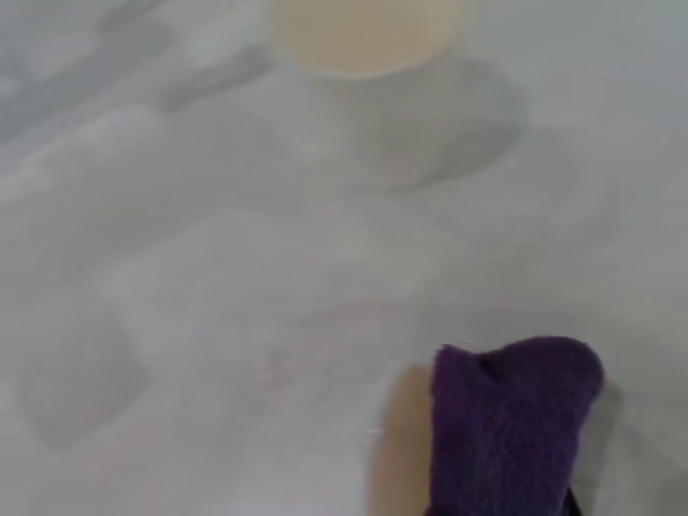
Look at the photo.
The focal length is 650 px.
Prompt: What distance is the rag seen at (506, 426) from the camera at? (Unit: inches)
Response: 7.3 in

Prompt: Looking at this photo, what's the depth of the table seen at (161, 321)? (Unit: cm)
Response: 25.4 cm

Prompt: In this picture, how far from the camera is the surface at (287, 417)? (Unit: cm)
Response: 22.9 cm

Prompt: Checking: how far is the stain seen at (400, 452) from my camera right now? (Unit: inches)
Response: 8.6 in

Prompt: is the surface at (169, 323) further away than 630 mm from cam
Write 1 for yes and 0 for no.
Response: 0

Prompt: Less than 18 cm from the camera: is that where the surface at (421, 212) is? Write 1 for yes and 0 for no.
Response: 0

